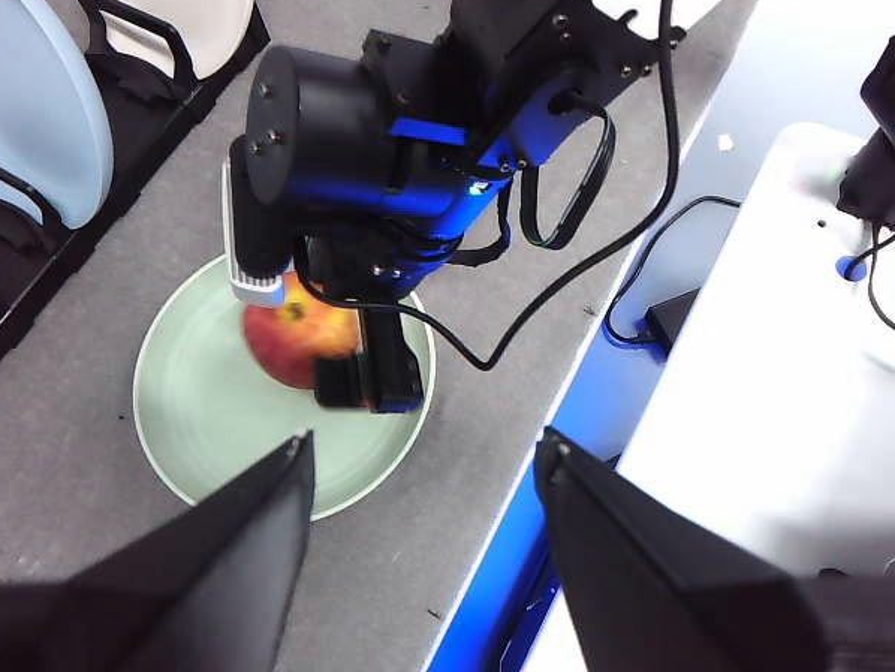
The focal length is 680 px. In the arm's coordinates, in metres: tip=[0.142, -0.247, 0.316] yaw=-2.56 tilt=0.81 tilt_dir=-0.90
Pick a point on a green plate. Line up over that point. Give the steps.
Green plate: at (211, 413)
Where the gripper would land: (480, 580)
Offset right in the image: about -0.177 m
Offset up in the image: about 0.106 m
Image right, in the arm's axes = (cos(yaw), sin(yaw)) = (cos(-2.56), sin(-2.56)) = (-0.836, -0.549)
Image up, in the arm's axes = (-sin(yaw), cos(yaw)) = (0.549, -0.836)
Move = offset right * image right + offset up * image up = -0.177 * (-0.836, -0.549) + 0.106 * (0.549, -0.836) = (0.206, 0.009) m
New position = tip + move = (0.142, -0.247) + (0.206, 0.009) = (0.348, -0.238) m
Length of the move = sqrt(0.206^2 + 0.009^2) = 0.206 m
Lined up to begin with (within 0.02 m)? 0.206 >= 0.02, so no
